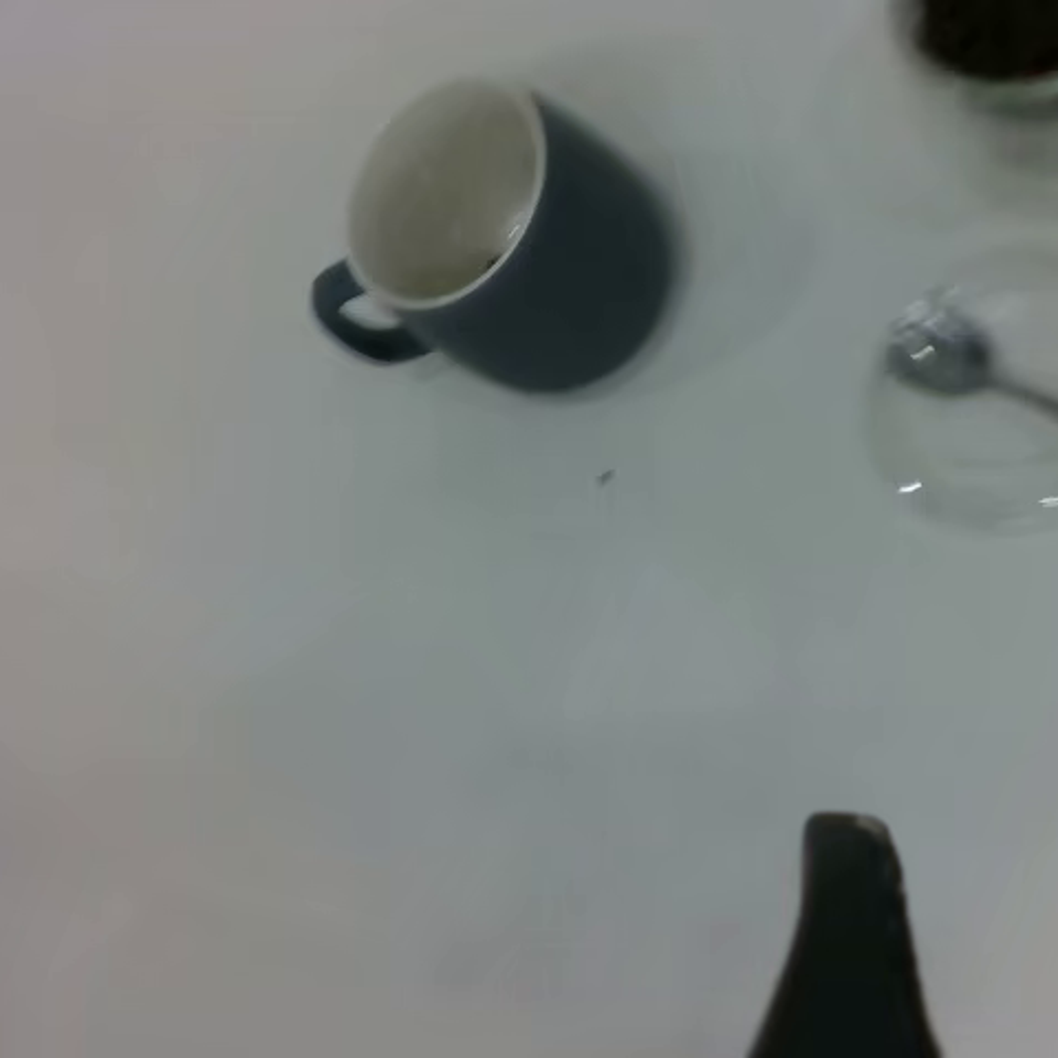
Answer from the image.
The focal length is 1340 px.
1. How wide is the grey cup, so I know how far to open the claw? Round it.
roughly 0.11 m
2. What's the range from the camera to the grey cup? Round it.
roughly 0.41 m
